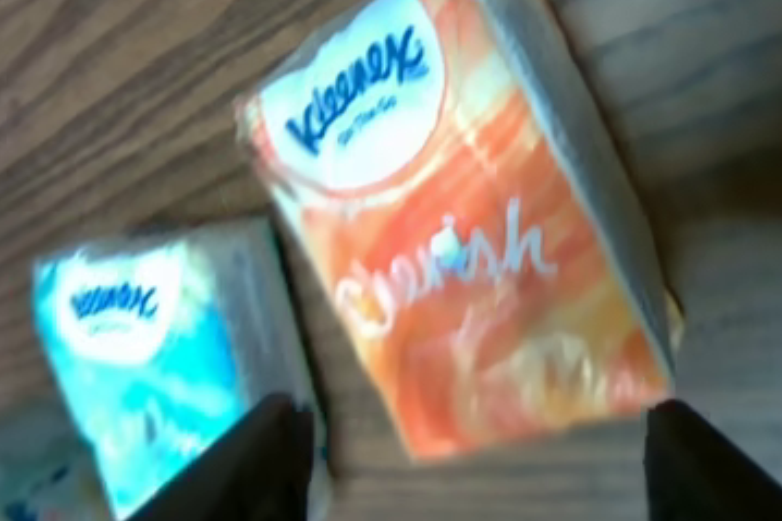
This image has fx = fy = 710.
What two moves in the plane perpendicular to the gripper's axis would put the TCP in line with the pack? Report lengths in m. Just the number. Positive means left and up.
0.00, 0.02

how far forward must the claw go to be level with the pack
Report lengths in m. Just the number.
0.02

